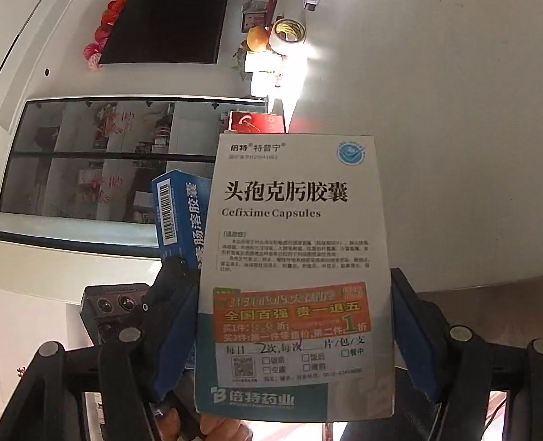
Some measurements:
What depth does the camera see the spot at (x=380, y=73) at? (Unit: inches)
7.4
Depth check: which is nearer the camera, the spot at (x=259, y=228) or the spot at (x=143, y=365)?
spot at (x=143, y=365)
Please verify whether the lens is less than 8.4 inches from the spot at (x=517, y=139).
Yes.
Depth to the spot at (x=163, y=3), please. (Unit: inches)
88.5
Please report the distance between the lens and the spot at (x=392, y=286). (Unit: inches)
4.0
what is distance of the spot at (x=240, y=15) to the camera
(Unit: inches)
97.5
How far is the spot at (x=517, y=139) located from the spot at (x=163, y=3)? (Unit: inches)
126.3
